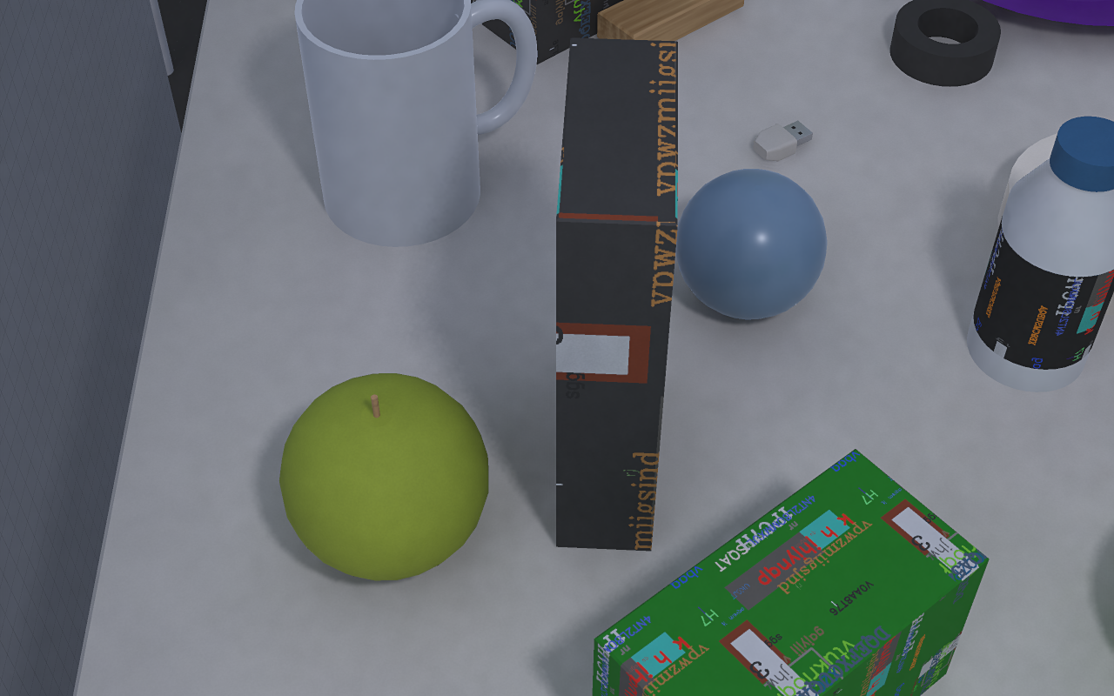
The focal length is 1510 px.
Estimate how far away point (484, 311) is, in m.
0.688
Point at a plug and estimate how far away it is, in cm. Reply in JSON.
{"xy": [781, 141], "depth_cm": 75.3}
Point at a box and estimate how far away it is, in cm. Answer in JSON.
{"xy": [614, 287], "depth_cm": 48.9}
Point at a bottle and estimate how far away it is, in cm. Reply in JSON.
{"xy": [1050, 265], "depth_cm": 60.2}
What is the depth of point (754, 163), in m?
0.756
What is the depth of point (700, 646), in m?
0.483
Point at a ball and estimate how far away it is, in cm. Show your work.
Location: (751, 244)
Edges: (745, 319), (757, 169)
Size in pixels = sqrt((757 - 745)^2 + (319 - 169)^2) = 150 px
Physical size ≈ 6.5 cm
Distance from the camera = focal length * physical size / size in pixels = 1510 * 6.5 / 150 = 65.4 cm
